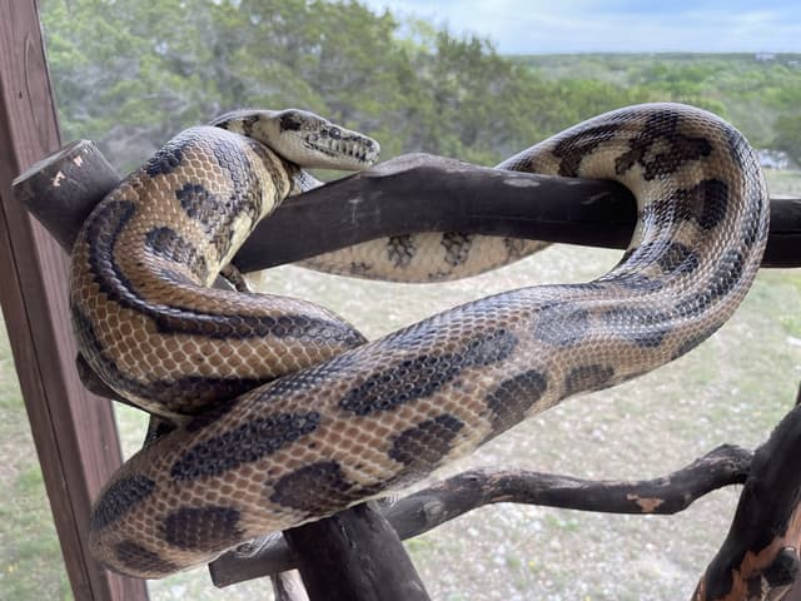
Prompt: How far back from the lens is the wooden perch located at <518, 491>?
Response: 0.790 metres

